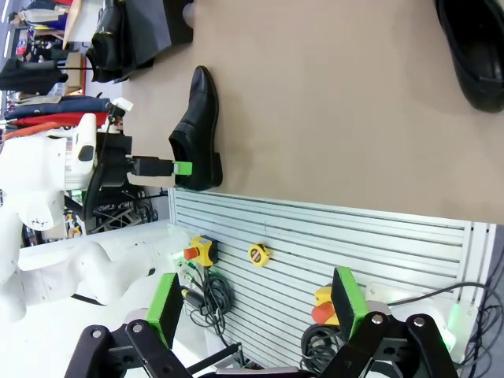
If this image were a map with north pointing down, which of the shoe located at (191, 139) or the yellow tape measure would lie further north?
the yellow tape measure
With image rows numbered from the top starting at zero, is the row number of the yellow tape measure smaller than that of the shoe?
no
